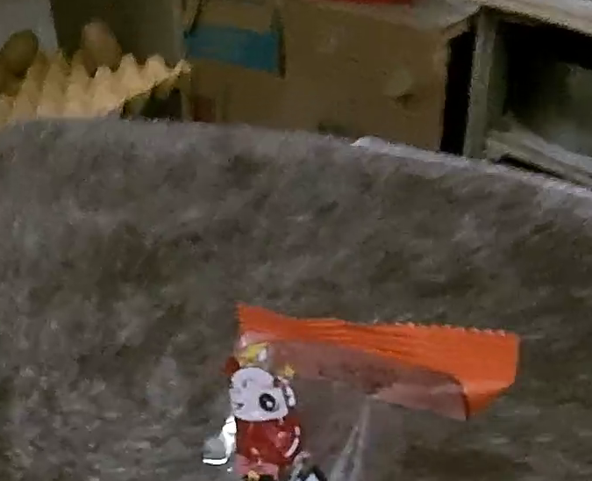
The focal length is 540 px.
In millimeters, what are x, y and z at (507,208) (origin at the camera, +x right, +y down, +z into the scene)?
(99, -18, 242)

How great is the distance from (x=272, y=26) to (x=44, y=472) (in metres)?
0.552

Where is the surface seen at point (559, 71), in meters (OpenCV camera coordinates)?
(0.339, -0.237, 0.628)

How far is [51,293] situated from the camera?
21.4 centimetres

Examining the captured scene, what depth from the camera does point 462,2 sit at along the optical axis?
630mm

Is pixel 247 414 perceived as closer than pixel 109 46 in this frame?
Yes

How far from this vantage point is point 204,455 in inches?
6.04

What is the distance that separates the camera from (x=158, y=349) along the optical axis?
0.188 meters

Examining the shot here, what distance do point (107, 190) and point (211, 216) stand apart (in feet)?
0.214

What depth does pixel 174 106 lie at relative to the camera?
2.221 feet

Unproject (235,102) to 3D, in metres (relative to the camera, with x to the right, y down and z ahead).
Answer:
(-0.075, -0.176, 0.665)

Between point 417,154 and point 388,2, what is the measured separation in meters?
0.405

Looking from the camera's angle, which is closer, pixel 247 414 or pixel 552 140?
pixel 247 414

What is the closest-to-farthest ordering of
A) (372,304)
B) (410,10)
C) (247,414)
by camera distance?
1. (247,414)
2. (372,304)
3. (410,10)

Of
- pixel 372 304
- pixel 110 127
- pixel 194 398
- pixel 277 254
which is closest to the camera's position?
pixel 194 398

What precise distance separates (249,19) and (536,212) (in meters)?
0.476

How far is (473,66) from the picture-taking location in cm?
60.8

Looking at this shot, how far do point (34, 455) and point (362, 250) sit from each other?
0.150 meters

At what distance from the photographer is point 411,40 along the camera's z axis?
50.6 cm

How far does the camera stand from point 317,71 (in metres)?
0.583

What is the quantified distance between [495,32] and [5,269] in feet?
1.873

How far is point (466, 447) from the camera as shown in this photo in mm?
152

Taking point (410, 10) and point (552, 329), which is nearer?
point (552, 329)
